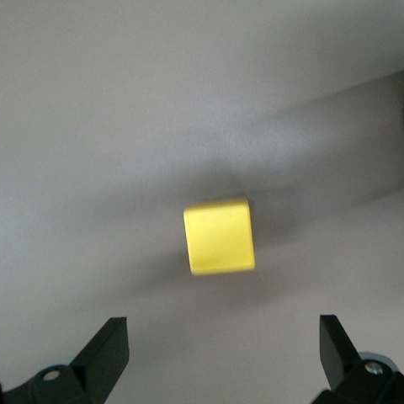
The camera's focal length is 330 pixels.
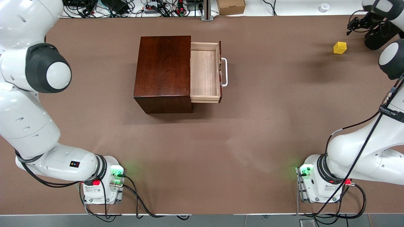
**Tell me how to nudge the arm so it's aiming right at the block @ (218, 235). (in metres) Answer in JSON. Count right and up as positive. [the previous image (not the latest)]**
{"right_m": -0.008, "up_m": 0.026}

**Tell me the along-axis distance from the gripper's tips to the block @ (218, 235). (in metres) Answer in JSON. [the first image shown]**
{"estimate_m": 0.085}

